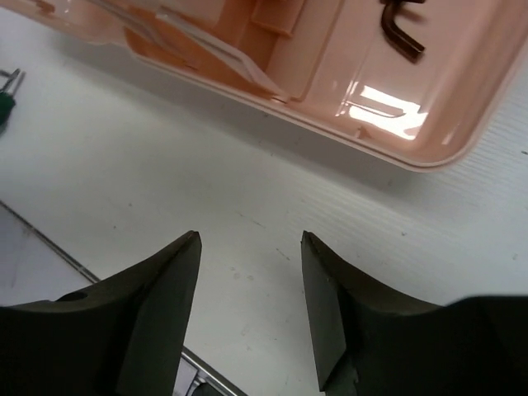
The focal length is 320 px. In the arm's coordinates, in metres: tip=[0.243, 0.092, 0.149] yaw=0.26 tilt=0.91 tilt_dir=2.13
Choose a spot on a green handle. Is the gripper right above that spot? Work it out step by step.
Green handle: at (4, 103)
Where the gripper would land: (315, 218)
Error right in the picture ≈ -0.398 m
Error up in the picture ≈ 0.133 m
Picture right, in the arm's axes = (cos(yaw), sin(yaw)) = (cos(0.26), sin(0.26)) = (0.966, 0.257)
Picture up, in the arm's axes = (-sin(yaw), cos(yaw)) = (-0.257, 0.966)
Move = error right × picture right + error up × picture up = -0.398 × (0.966, 0.257) + 0.133 × (-0.257, 0.966) = (-0.419, 0.026) m
Goal = tip + move = (0.243, 0.092) + (-0.419, 0.026) = (-0.176, 0.118) m
Length of the move = √((-0.419)² + 0.026²) = 0.420 m
Lined up (within 0.02 m)? 0.420 ≥ 0.02, so no
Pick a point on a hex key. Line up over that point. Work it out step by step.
Hex key: at (402, 33)
Where the gripper would land: (315, 218)
Error right in the picture ≈ 0.067 m
Error up in the picture ≈ 0.139 m
Picture right, in the arm's axes = (cos(yaw), sin(yaw)) = (cos(0.26), sin(0.26)) = (0.966, 0.257)
Picture up, in the arm's axes = (-sin(yaw), cos(yaw)) = (-0.257, 0.966)
Move = error right × picture right + error up × picture up = 0.067 × (0.966, 0.257) + 0.139 × (-0.257, 0.966) = (0.029, 0.151) m
Goal = tip + move = (0.243, 0.092) + (0.029, 0.151) = (0.272, 0.243) m
Length of the move = √(0.029² + 0.151²) = 0.154 m
Lined up already (within 0.02 m)? 0.154 ≥ 0.02, so no
